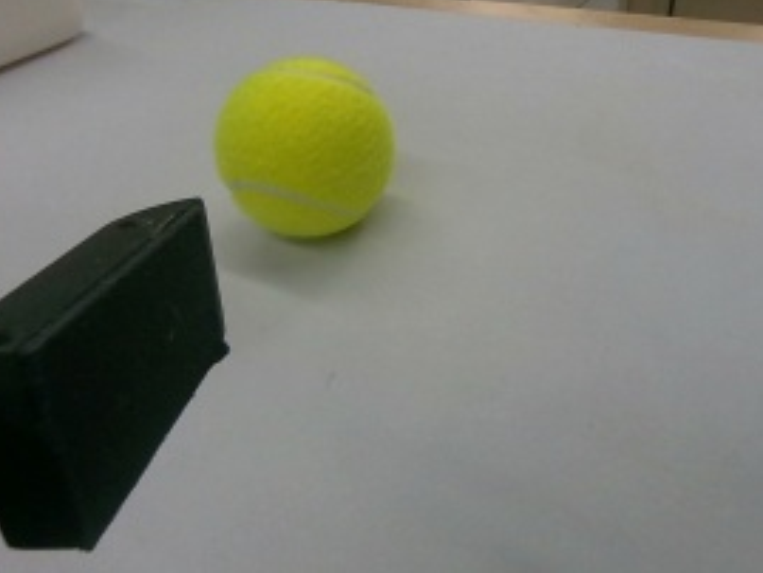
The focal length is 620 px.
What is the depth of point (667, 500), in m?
0.151
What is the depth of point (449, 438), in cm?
16.9
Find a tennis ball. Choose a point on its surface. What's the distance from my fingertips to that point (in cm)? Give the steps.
Where the fingertips would meet: at (518, 268), depth ≈ 11.2 cm
Tennis ball: at (304, 143), depth ≈ 20.9 cm
Forward = object depth − fingertip depth = 20.9 − 11.2 = 9.7 cm
Right of the fingertips ≈ -6.5 cm
Down from the fingertips ≈ -3.7 cm
Total distance = √(forward² + right² + down²) = √(9.7² + (-6.5)² + (-3.7)²) = 12.2 cm
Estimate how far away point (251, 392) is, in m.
0.186
